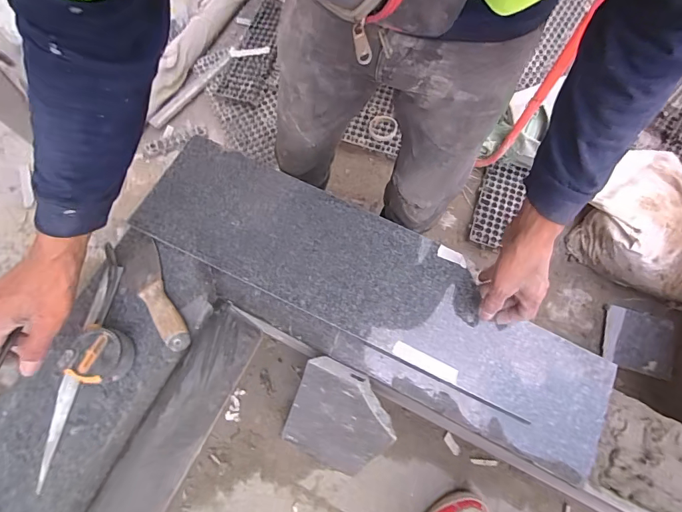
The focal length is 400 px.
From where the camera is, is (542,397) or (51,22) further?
(542,397)

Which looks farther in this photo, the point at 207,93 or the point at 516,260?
the point at 207,93

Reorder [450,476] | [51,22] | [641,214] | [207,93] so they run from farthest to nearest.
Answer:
[207,93] → [641,214] → [450,476] → [51,22]

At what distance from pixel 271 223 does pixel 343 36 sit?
28.3 cm

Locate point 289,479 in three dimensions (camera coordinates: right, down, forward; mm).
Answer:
(-112, 490, 887)

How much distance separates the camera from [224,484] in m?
0.884

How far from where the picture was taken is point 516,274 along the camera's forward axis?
45.5 cm

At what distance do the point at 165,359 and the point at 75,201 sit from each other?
25.0cm

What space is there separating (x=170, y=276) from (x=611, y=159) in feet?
1.850

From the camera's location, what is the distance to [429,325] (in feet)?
1.795

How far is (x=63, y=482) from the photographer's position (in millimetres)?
510

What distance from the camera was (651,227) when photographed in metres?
1.101

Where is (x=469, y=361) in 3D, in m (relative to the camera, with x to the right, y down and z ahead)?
(0.174, 0.142, 0.534)

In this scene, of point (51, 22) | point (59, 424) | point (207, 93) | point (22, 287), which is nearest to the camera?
point (51, 22)

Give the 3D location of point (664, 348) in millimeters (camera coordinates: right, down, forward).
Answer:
(929, 266, 1116)

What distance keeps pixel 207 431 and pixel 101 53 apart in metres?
0.813

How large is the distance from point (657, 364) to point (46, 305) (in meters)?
1.403

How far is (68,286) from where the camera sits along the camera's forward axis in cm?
44.8

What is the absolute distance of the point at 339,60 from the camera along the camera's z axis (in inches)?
22.11

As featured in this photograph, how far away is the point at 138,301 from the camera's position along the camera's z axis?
0.576m

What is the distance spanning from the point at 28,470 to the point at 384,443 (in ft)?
1.588

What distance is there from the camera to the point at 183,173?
618 millimetres

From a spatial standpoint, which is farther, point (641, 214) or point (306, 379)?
point (641, 214)
